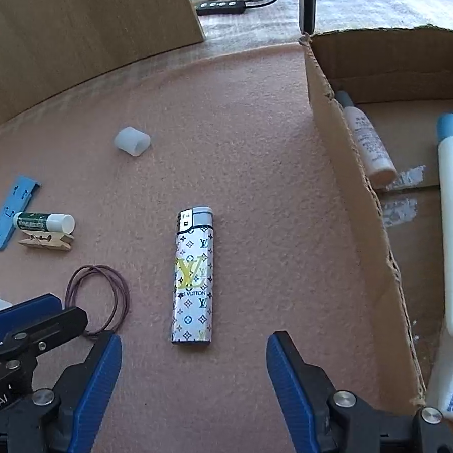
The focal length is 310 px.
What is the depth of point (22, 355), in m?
0.127
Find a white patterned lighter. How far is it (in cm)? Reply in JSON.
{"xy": [192, 275], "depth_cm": 17.5}
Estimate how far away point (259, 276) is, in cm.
17.2
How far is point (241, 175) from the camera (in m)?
0.201
